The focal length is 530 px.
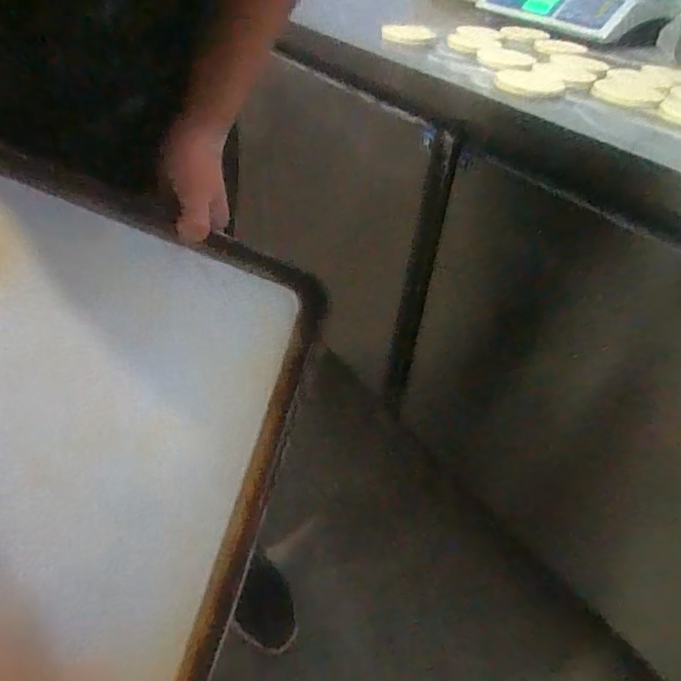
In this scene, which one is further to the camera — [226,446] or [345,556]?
[345,556]

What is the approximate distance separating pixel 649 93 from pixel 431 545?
0.843 meters

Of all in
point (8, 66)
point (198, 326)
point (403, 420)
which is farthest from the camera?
point (403, 420)

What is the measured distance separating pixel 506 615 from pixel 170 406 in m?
0.742

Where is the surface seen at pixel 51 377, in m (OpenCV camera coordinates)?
(-0.259, 0.033, 0.478)

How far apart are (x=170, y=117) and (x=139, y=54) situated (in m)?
0.053

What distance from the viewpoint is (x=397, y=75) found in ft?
2.912

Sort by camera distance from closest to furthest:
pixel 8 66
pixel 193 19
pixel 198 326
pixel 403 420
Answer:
pixel 8 66 → pixel 193 19 → pixel 198 326 → pixel 403 420

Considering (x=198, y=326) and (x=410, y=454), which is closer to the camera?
(x=198, y=326)

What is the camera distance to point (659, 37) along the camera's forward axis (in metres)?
1.152

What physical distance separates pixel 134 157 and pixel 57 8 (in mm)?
118

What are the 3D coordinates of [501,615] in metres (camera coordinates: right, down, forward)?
(0.281, 0.478, 0.940)

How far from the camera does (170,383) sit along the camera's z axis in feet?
1.716

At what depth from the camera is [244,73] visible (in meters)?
0.472

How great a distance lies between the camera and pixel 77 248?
0.484m

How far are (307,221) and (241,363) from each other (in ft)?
2.081

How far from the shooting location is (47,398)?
477 millimetres

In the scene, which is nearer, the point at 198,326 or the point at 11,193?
the point at 11,193

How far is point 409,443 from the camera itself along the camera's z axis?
1104mm

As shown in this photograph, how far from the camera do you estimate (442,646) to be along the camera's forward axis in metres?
0.936

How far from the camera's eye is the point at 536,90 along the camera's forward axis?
77.8 centimetres

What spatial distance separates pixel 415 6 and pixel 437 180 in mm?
956

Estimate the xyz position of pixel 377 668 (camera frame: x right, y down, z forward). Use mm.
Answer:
(64, 557, 921)
